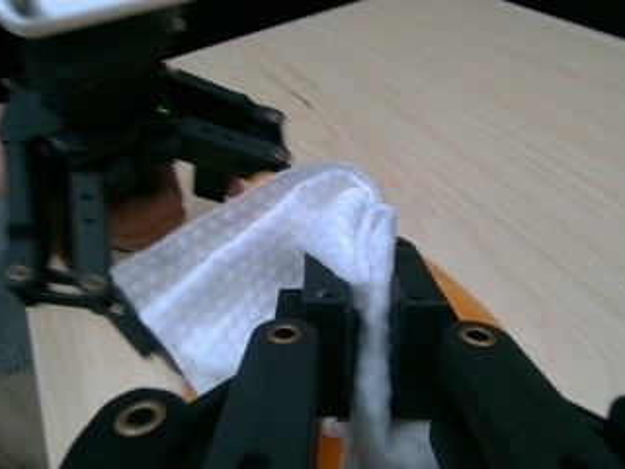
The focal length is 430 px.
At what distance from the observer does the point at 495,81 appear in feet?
1.324

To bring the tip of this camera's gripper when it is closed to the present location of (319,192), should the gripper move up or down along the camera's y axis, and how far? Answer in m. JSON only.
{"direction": "up", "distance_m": 0.020}

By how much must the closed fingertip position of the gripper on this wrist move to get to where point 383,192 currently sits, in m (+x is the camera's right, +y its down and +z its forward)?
(0.042, -0.039, 0.195)

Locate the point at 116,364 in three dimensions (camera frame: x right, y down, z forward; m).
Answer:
(-0.106, 0.070, 0.228)

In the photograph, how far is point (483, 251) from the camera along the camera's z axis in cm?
26.2

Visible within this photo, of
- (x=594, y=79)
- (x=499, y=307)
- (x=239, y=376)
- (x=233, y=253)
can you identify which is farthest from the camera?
(x=594, y=79)

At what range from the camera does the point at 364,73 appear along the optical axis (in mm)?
434

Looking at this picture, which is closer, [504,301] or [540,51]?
[504,301]

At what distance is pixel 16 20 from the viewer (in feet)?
0.382

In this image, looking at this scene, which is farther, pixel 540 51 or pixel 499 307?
pixel 540 51

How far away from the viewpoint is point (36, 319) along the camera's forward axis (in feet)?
0.832

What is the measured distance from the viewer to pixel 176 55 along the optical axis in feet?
1.806

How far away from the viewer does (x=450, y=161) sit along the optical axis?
32.6cm

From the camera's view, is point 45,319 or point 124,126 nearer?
point 124,126

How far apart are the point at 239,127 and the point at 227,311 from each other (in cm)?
11.3

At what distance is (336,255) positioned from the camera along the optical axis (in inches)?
3.60

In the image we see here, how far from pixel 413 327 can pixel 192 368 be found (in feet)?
0.195

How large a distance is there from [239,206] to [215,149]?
71mm

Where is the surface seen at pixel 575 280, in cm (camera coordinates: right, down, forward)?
(15.1, 2.6, 24.1)

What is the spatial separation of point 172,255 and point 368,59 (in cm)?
40.4

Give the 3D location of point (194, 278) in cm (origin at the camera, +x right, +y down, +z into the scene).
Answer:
(-2.9, 1.1, 10.6)

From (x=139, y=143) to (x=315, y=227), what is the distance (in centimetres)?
10.4

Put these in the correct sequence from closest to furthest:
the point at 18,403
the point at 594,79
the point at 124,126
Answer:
the point at 124,126 < the point at 18,403 < the point at 594,79

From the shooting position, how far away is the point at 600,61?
41.2 cm

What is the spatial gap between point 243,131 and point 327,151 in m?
0.158

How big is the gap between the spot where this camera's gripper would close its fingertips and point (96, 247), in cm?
8.5

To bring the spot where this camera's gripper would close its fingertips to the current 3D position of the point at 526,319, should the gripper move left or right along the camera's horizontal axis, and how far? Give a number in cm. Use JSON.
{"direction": "right", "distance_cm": 10.6}
